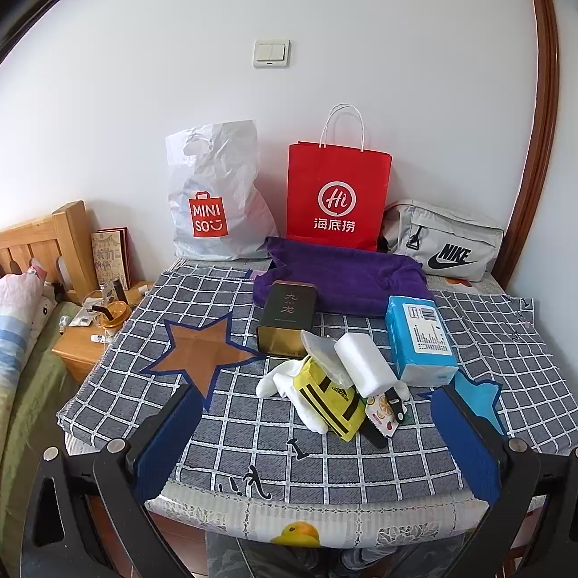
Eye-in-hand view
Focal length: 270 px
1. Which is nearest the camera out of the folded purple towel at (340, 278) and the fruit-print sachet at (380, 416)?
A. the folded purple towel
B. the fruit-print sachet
B.
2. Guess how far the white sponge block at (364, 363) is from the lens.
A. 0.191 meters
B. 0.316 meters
B.
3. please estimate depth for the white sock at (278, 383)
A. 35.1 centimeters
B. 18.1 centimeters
A.
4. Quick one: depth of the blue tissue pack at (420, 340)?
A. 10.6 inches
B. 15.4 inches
B.
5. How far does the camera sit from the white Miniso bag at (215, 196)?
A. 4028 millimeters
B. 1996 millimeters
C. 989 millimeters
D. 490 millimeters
D.
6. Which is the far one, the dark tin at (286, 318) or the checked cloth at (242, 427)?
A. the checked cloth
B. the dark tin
B.
